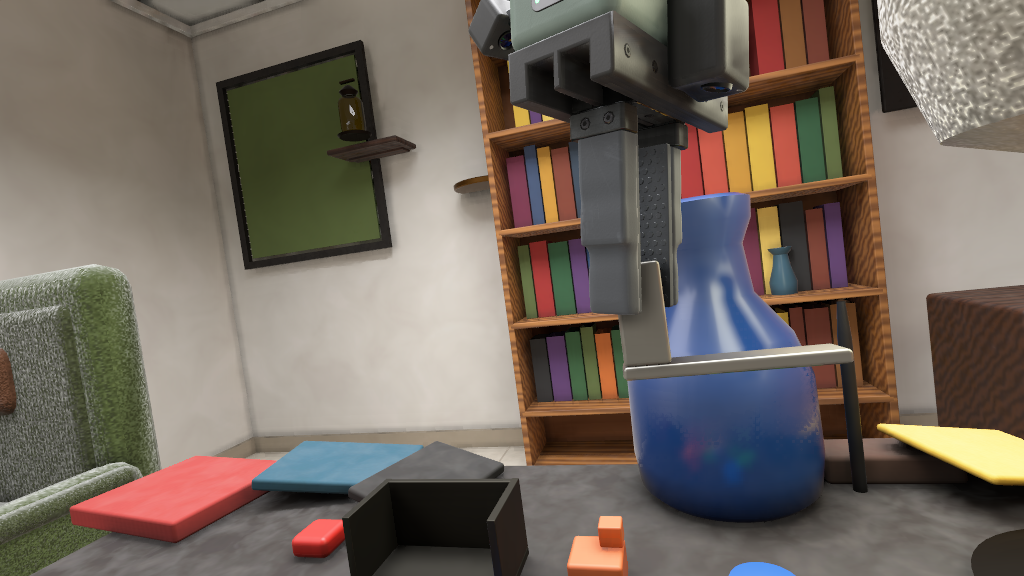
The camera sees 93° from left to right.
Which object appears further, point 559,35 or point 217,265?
point 217,265

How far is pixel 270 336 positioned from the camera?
325.4cm

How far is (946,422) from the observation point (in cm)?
146.4

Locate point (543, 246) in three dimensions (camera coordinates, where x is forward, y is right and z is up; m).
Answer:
(2.397, 0.156, 0.205)

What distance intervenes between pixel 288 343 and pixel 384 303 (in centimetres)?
77.6

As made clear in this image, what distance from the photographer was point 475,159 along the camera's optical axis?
2.771m

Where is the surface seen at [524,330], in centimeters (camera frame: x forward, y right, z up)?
(249.8, 6.4, -21.9)

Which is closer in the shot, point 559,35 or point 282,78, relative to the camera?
point 559,35

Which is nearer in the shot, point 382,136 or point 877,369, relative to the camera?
point 877,369

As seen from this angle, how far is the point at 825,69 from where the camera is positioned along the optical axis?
1920mm

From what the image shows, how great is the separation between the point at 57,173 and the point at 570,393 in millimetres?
2774

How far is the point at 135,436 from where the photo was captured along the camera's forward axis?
4.713ft

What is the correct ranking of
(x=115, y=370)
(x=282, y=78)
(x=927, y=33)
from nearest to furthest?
(x=927, y=33) → (x=115, y=370) → (x=282, y=78)

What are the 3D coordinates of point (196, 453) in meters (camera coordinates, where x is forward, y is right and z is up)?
(2.944, -1.914, -1.004)

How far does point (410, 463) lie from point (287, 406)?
9.578 feet

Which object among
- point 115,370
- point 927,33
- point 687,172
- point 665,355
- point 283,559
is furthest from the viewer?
point 687,172

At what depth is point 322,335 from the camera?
3.141 m

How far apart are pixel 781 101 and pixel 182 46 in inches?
141.61

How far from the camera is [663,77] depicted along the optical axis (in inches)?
7.34

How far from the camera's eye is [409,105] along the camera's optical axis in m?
2.855

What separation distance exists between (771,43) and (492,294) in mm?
1786

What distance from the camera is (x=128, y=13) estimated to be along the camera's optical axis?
2.852 m

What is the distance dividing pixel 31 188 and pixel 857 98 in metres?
3.656
